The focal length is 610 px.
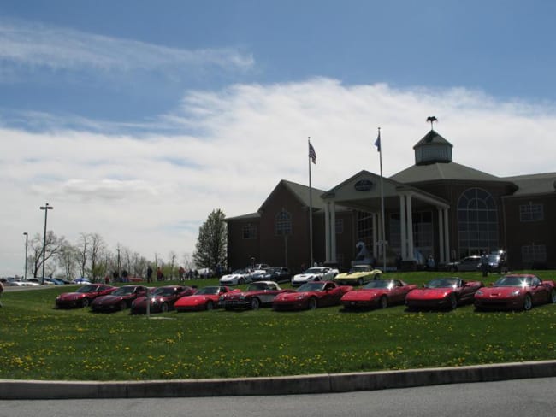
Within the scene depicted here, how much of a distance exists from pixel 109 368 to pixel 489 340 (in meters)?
7.54

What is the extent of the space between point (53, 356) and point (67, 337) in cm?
371

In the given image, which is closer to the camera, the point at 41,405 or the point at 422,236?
the point at 41,405

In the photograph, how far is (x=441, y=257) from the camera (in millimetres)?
56844

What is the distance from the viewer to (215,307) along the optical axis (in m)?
27.2

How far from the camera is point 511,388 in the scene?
9133mm

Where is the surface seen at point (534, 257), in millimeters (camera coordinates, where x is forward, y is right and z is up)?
(56719, 23886, -4586)

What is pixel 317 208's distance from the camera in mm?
71000

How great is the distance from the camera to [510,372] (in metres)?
9.83

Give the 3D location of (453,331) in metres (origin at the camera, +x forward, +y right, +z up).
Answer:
(14.24, 4.12, -2.89)

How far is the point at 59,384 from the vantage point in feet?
30.8

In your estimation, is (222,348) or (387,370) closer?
(387,370)

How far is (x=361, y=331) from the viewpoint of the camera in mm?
14969

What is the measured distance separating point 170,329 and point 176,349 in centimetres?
491

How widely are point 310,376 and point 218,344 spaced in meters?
4.51

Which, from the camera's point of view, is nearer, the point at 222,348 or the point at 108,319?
the point at 222,348

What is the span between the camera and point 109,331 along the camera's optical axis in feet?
55.1

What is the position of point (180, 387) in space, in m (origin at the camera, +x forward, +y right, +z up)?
(9.30, -1.50, -2.74)

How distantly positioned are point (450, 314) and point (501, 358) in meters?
9.94

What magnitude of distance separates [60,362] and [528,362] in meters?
8.22

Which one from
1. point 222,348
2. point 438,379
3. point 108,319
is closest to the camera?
point 438,379

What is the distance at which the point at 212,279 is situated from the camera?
50.3m

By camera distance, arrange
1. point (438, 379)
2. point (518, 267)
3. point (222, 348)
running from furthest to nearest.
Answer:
point (518, 267) → point (222, 348) → point (438, 379)
